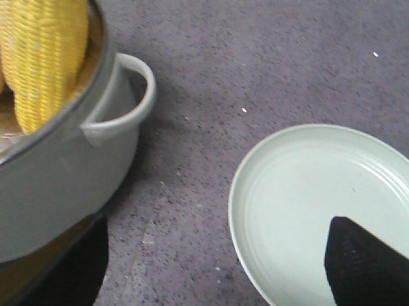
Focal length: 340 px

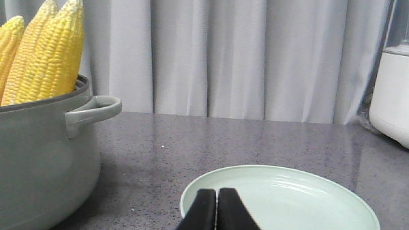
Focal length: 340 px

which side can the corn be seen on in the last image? left
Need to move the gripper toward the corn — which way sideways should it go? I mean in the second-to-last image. left
